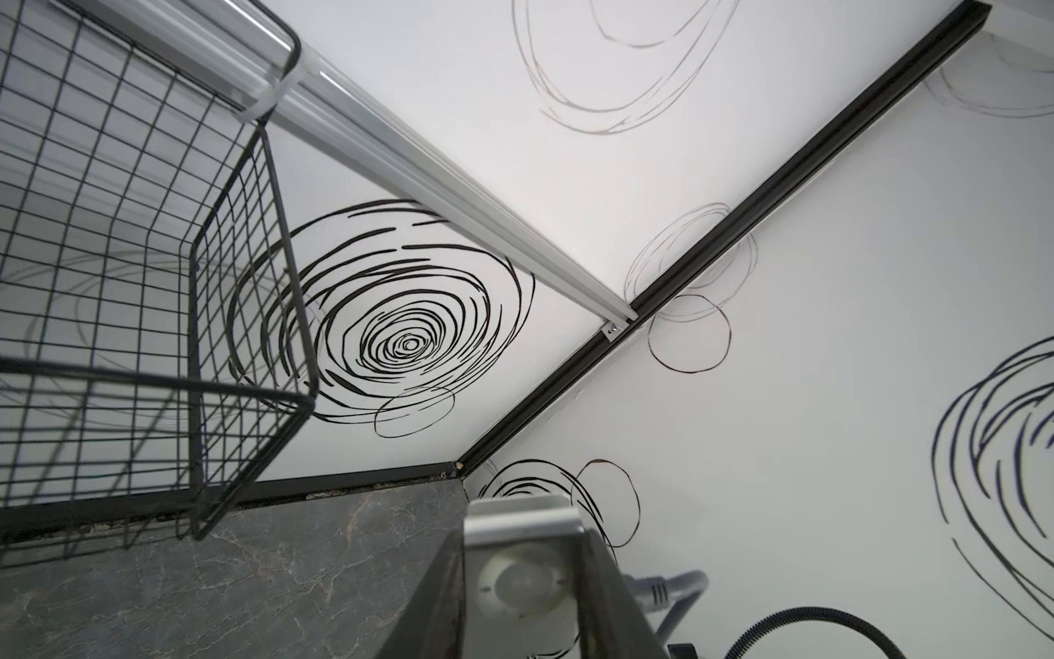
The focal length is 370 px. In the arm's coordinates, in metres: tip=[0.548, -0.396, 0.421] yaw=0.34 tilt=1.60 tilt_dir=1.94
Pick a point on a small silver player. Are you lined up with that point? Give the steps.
Small silver player: pixel (522, 575)
Going straight down, the gripper lands at: (523, 542)
Error right in the picture ≈ -0.003 m
Error up in the picture ≈ -0.012 m
Picture right, in the arm's axes = (cos(yaw), sin(yaw)) = (cos(0.34), sin(0.34)) = (0.943, 0.333)
Picture up, in the arm's axes = (-sin(yaw), cos(yaw)) = (-0.333, 0.943)
Move = error right × picture right + error up × picture up = -0.003 × (0.943, 0.333) + (-0.012) × (-0.333, 0.943) = (0.001, -0.012) m
New position = tip + move = (0.548, -0.396) + (0.001, -0.012) = (0.549, -0.408) m
Distance to move = √(0.001² + (-0.012)²) = 0.012 m
Lined up (within 0.02 m)? 0.012 < 0.02, so yes
